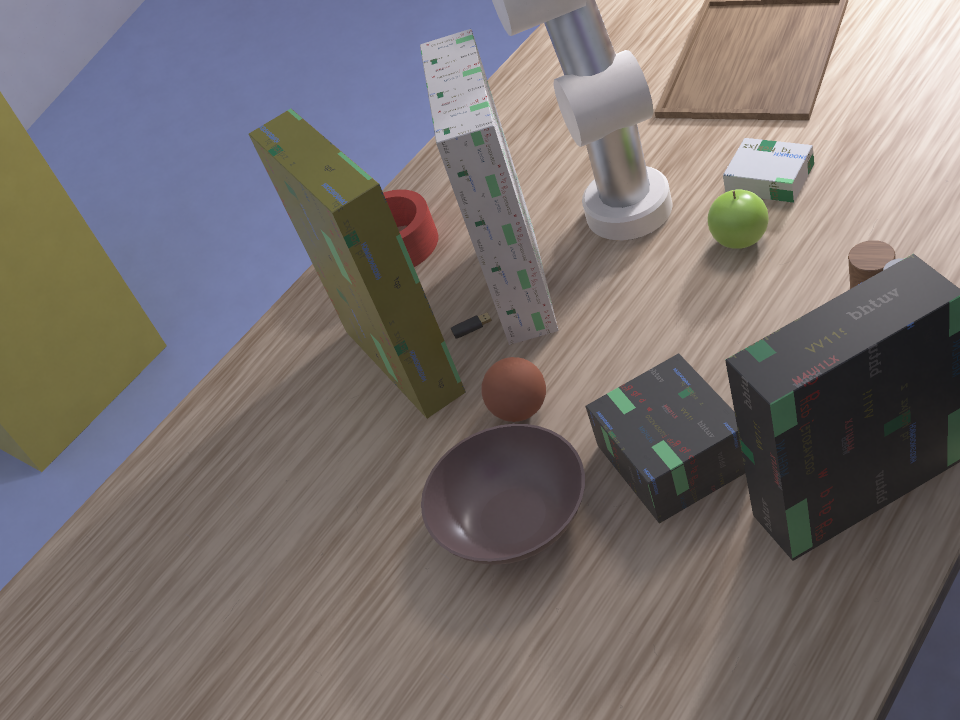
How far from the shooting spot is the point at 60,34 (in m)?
3.577

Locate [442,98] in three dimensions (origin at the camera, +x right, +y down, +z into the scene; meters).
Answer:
(-0.037, -0.258, 1.187)

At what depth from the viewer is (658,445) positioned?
3.620ft

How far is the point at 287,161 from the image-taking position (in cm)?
116.3

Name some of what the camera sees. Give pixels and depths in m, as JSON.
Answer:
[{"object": "box", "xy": [668, 437], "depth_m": 1.107}]

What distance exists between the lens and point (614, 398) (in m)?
1.156

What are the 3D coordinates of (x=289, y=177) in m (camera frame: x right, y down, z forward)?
(-0.184, -0.176, 1.163)

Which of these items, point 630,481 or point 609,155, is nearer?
point 630,481

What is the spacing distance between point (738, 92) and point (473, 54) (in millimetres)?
453

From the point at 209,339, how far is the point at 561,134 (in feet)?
4.223

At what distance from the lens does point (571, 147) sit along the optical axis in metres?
1.550

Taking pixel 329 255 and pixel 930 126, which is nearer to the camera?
pixel 329 255

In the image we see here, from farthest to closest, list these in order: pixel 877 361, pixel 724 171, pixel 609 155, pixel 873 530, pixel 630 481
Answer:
1. pixel 724 171
2. pixel 609 155
3. pixel 630 481
4. pixel 873 530
5. pixel 877 361

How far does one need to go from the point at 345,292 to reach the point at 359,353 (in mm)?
138

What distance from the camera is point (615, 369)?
1269mm

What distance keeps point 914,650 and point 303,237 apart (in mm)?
727

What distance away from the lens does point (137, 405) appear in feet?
8.341

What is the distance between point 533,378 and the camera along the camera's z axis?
1.217 m
